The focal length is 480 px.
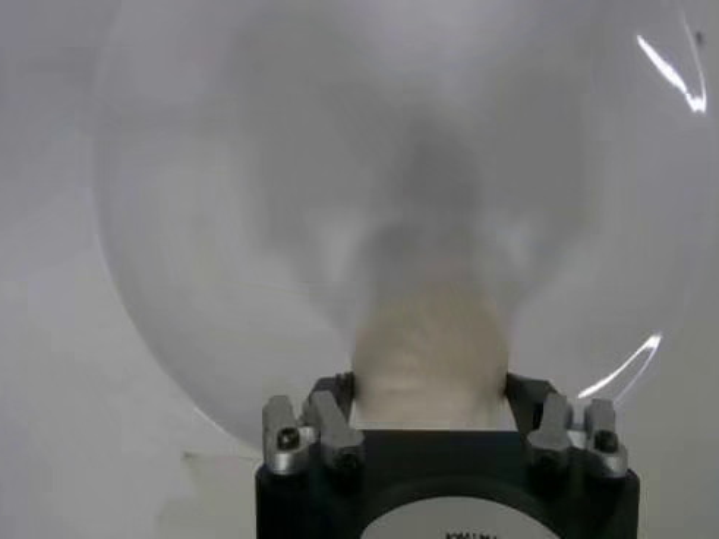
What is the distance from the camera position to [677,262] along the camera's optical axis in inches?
10.26

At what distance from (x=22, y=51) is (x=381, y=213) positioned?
18.1 cm

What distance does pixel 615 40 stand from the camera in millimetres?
241

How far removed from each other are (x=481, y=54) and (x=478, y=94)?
0.020m

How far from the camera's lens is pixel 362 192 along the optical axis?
0.814 feet

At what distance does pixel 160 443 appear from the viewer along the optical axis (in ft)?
0.865

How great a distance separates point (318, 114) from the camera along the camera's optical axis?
241 millimetres

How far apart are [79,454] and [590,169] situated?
1.025 ft

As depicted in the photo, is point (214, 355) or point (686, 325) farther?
point (686, 325)

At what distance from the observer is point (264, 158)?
240mm

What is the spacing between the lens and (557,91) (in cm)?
24.9

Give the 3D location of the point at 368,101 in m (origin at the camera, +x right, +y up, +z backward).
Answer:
(0.005, 0.085, -0.243)

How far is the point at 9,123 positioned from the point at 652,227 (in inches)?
13.15

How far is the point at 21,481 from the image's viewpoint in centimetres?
26.0

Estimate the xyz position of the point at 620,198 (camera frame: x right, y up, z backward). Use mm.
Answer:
(148, 40, -258)

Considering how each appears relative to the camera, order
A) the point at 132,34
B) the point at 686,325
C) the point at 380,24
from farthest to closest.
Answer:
the point at 686,325, the point at 380,24, the point at 132,34

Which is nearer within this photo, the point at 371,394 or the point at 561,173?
the point at 371,394
